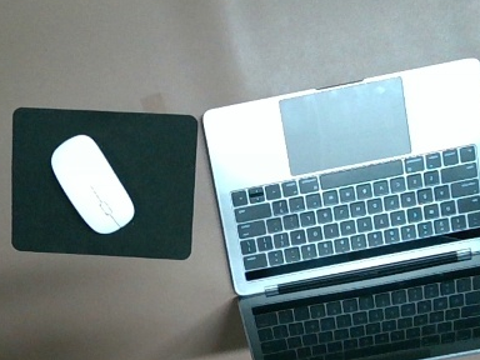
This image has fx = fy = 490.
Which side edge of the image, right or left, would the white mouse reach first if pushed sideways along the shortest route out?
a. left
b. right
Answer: a. left
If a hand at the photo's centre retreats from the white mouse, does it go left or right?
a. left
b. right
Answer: b. right
